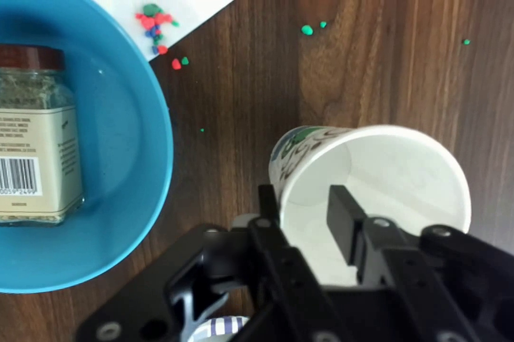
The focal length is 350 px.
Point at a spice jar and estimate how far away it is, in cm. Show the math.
Position in the image: (23, 96)
Edges: (18, 45), (35, 225)
Apparent span = sqrt((35 - 18)^2 + (225 - 45)^2) = 181 px
Real span ≈ 10.5 cm
Distance from the camera = focal length * real span / apparent span = 350 * 10.5 / 181 = 20.3 cm
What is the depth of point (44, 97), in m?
0.20
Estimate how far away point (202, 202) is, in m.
0.27
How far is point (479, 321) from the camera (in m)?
0.10
